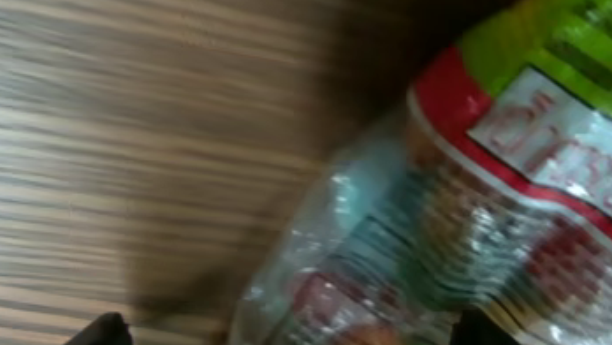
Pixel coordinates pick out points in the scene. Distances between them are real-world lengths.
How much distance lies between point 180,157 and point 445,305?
4.7cm

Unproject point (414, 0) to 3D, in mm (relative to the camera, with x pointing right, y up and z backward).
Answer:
(16, 25, -82)

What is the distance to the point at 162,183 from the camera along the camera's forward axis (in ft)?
0.300

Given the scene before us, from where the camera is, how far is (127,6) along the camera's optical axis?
0.076 m

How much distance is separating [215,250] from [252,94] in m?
0.030

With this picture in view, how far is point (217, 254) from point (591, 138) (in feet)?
0.202

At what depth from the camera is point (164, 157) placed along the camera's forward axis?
0.292 feet

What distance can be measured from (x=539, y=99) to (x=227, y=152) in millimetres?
46

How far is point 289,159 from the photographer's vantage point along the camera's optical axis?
0.092 metres

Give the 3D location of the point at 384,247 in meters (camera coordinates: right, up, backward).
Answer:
(0.012, -0.011, -0.089)

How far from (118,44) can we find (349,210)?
0.043 m

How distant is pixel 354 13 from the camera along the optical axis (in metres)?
0.081

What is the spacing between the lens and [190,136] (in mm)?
88

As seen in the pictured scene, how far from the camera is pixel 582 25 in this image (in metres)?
0.073

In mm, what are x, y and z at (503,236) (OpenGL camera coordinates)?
(29, -9, -85)

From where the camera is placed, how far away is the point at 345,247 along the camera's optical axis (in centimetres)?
9.1

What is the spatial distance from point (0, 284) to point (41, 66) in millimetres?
41

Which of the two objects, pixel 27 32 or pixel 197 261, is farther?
pixel 197 261

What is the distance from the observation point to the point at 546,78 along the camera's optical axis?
75mm

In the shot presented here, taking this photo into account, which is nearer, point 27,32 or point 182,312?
point 27,32
